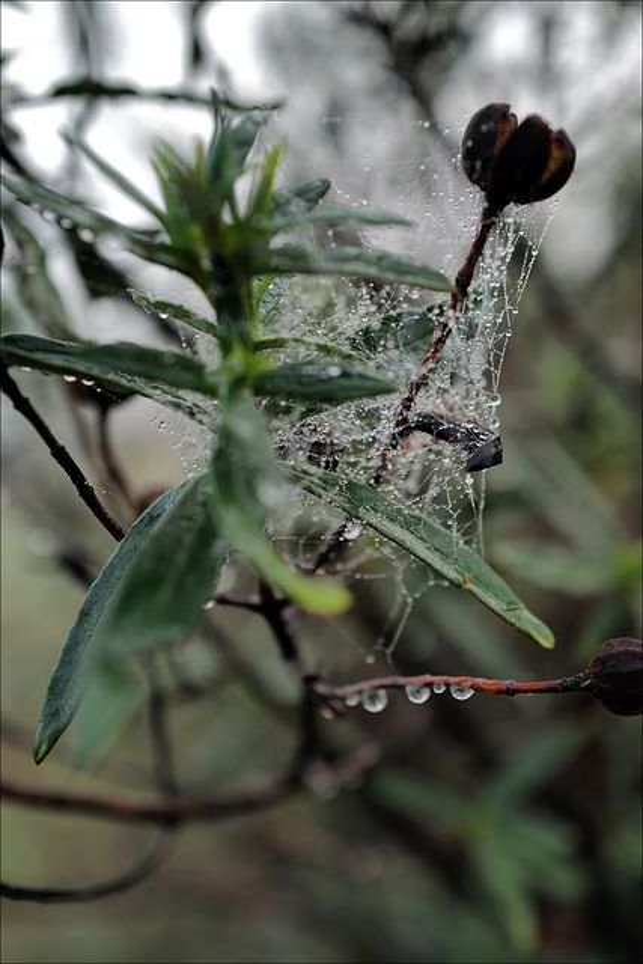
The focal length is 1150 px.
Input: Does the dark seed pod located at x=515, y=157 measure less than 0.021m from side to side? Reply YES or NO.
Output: YES.
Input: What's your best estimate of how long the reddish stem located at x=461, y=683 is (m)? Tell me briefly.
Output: Around 0.025m, longest side.
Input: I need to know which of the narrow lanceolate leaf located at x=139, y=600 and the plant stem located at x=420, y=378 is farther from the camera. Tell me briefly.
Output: Farther: the plant stem
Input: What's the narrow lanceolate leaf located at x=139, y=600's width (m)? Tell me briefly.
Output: Around 0.008m, I'd say.
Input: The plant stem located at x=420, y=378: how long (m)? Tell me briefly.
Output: close to 0.038m
